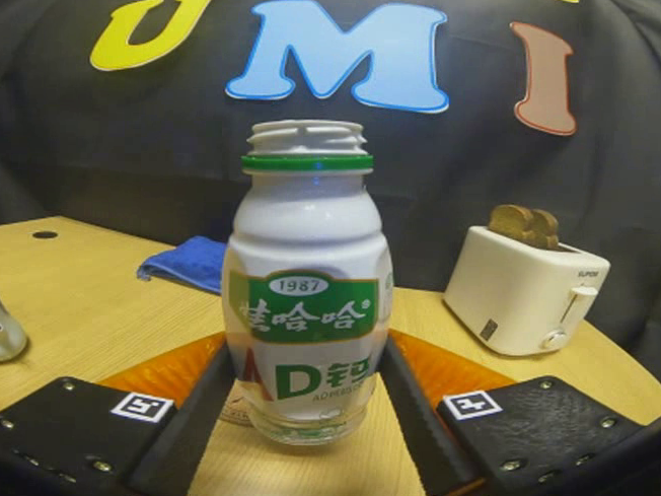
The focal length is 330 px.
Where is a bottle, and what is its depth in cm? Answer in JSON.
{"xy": [305, 264], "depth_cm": 9.5}
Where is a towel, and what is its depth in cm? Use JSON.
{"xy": [188, 264], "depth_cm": 43.6}
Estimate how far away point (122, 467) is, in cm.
4.6
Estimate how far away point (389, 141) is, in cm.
47.4
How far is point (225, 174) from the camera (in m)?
0.54
